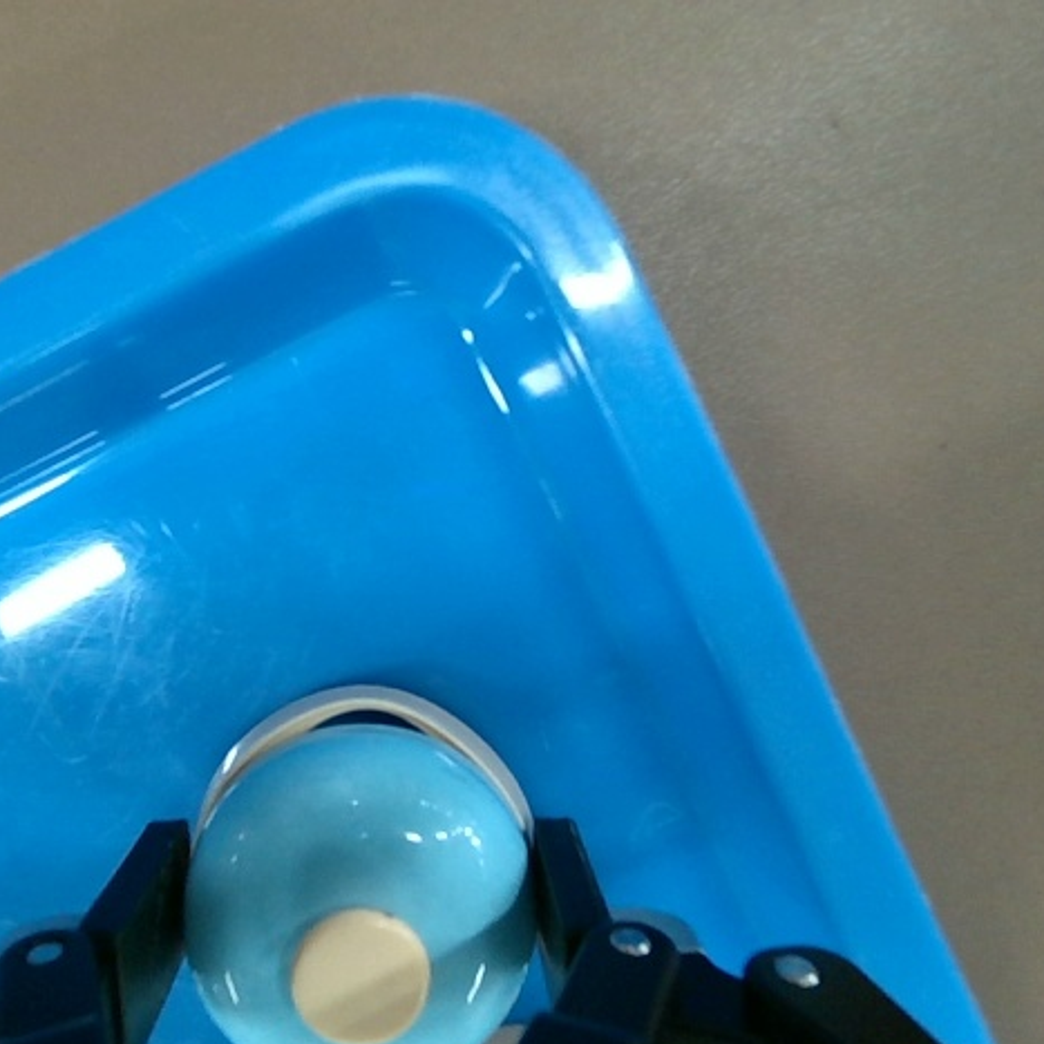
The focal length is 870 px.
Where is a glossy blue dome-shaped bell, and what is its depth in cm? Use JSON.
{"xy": [363, 917], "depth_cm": 11.8}
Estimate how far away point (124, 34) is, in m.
0.16
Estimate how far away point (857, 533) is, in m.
0.16
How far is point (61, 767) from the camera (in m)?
0.17
